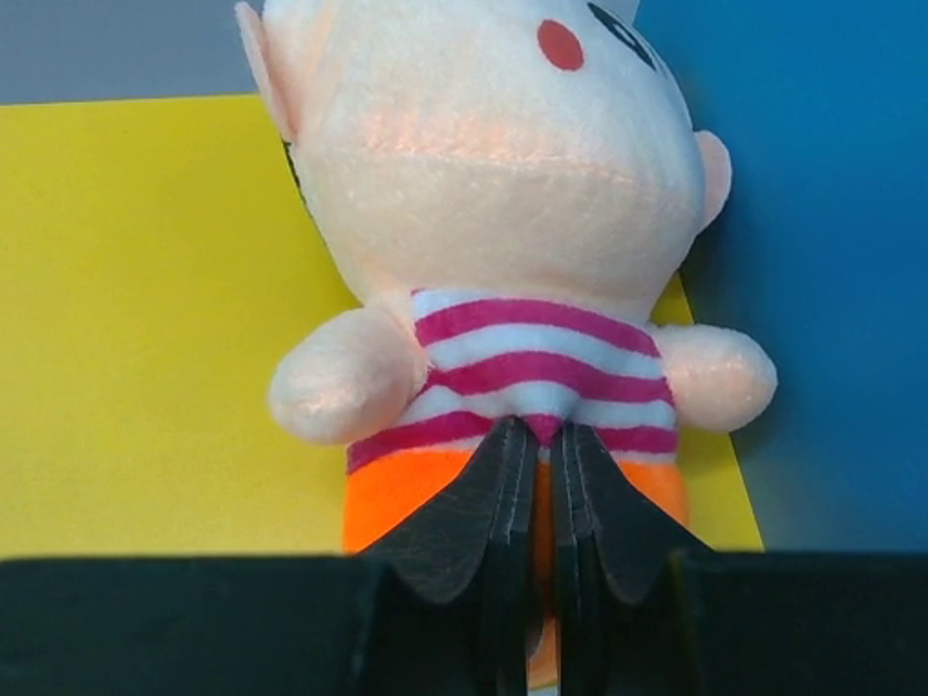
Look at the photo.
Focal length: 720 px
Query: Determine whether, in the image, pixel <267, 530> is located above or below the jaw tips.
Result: below
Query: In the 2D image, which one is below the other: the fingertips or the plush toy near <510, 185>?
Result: the fingertips
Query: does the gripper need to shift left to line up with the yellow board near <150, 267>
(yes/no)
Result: yes
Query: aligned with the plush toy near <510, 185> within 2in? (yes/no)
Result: yes
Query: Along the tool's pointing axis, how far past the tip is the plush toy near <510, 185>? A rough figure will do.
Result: ~3cm
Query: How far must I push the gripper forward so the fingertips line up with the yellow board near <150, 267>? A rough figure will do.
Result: ~7cm
